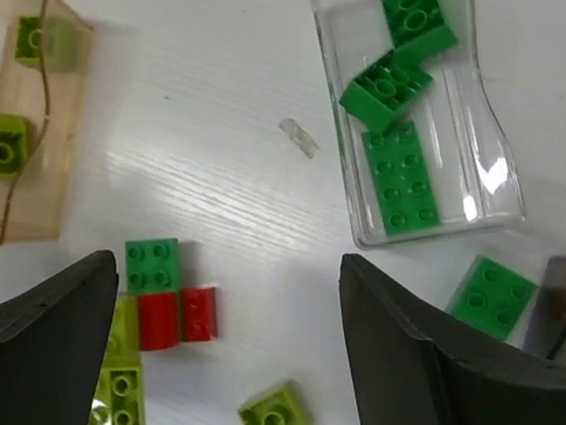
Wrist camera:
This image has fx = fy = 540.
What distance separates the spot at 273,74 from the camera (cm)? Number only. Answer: 34.4
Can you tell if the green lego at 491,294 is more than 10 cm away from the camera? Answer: Yes.
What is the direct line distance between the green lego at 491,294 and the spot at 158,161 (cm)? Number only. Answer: 21.7
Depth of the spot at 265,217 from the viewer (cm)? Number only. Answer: 34.0
